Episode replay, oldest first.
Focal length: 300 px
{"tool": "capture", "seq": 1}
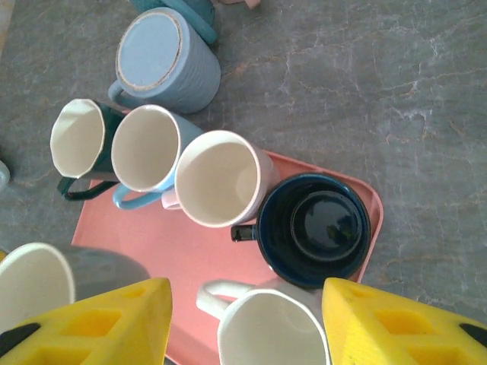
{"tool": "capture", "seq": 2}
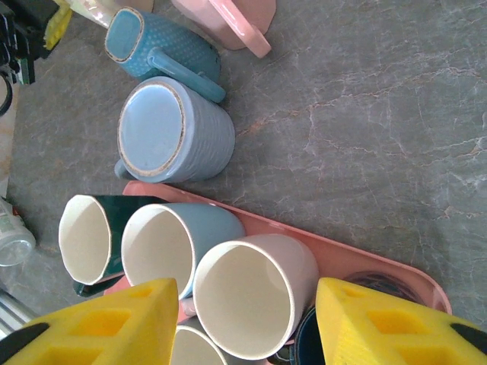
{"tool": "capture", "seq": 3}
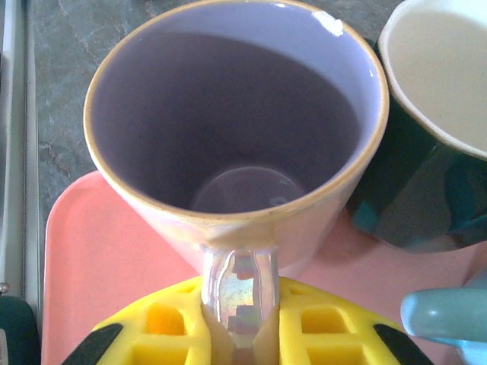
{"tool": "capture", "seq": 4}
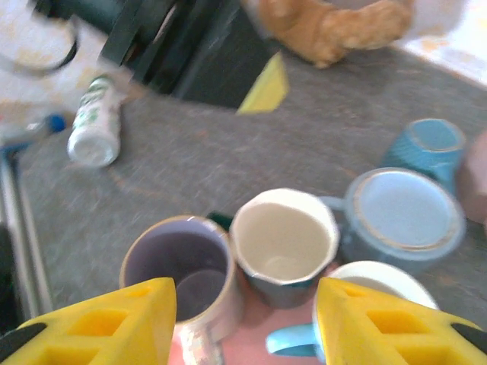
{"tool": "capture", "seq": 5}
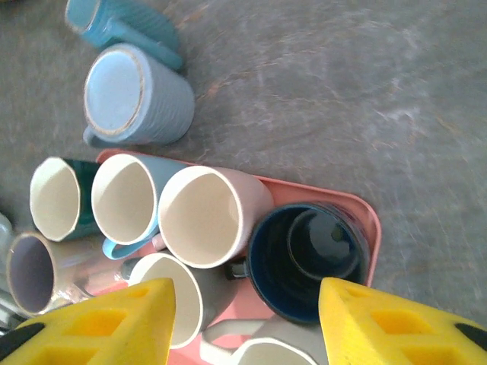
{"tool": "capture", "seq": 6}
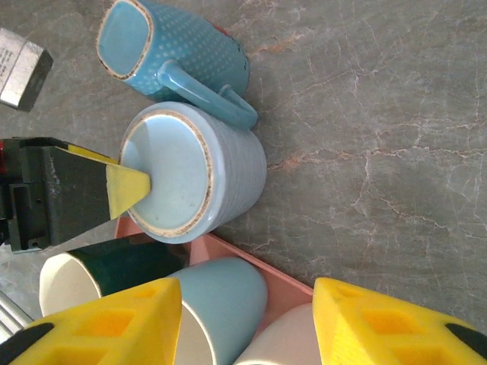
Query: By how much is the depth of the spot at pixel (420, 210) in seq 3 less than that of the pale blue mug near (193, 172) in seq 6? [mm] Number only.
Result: 89
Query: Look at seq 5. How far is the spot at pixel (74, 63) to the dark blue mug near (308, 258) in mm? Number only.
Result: 461
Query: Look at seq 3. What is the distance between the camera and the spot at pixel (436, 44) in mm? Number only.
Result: 104
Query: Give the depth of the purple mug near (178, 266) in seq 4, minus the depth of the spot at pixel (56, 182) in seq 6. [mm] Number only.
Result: 122
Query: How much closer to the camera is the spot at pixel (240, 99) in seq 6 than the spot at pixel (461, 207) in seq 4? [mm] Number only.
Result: 107
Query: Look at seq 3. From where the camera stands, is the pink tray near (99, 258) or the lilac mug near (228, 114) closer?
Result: lilac mug
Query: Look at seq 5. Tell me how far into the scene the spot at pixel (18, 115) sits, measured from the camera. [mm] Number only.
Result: 536
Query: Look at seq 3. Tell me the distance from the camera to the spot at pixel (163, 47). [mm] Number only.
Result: 105
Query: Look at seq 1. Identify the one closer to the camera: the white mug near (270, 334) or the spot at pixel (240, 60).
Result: white mug near (270, 334)
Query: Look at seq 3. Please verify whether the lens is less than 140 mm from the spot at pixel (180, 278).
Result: nope
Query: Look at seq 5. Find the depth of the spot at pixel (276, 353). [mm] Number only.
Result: 213
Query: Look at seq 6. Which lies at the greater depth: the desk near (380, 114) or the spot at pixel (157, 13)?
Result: desk near (380, 114)
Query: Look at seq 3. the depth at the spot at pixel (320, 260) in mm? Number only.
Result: 171
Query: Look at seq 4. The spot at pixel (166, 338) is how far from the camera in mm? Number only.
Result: 83
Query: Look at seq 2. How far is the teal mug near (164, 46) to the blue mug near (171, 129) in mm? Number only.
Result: 83
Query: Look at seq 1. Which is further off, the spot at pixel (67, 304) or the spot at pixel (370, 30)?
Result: spot at pixel (370, 30)
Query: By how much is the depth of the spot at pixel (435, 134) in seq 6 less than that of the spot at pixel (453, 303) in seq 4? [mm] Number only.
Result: 94
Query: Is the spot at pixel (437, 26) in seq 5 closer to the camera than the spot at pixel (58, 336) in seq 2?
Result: nope
